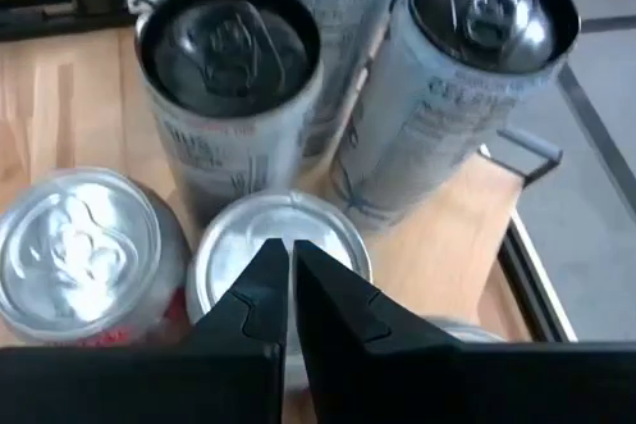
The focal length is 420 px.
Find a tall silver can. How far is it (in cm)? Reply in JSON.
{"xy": [484, 21], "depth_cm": 12.7}
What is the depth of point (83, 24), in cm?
49.8
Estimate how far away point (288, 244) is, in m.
0.133
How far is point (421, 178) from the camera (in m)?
0.180
